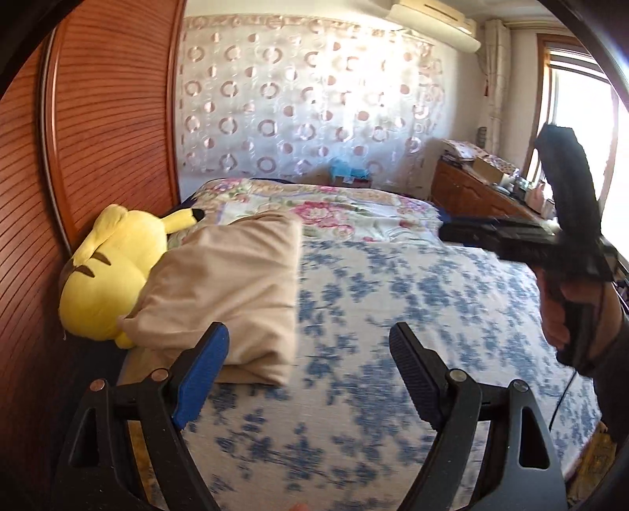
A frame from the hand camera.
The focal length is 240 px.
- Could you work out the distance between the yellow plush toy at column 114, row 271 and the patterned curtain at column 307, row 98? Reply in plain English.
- The vector from the yellow plush toy at column 114, row 271 to the patterned curtain at column 307, row 98 has a length of 5.6ft.
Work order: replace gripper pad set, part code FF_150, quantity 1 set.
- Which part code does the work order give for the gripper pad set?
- The part code is FF_150.
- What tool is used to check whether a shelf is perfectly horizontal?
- A spirit level.
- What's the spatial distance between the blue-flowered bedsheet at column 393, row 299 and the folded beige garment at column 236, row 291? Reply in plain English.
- Going straight from the blue-flowered bedsheet at column 393, row 299 to the folded beige garment at column 236, row 291 covers 0.6ft.
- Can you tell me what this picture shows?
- It shows a bedroom with a floral-covered bed, a yellow plush toy and a piece of beige fabric, with black gripper jaws in the foreground and a hand holding a black device at the right.
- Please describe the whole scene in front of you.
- You are looking across a bed with a blue-and-white floral sheet and a pink-flowered cover at its far end, with a yellow plush toy and beige fabric on the left beside a curved wooden panel. Behind the bed is a pale curtain with a circle pattern, an air conditioner is mounted high on the wall, and a cluttered wooden dresser stands near a bright window. Black jaws with blue pads reach in from the bottom, and a hand holds a black device on the right.
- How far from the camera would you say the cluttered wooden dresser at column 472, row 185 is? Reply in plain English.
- The z-distance from the camera to the cluttered wooden dresser at column 472, row 185 is 4.8ft.
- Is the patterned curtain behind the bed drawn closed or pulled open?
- It is drawn closed.
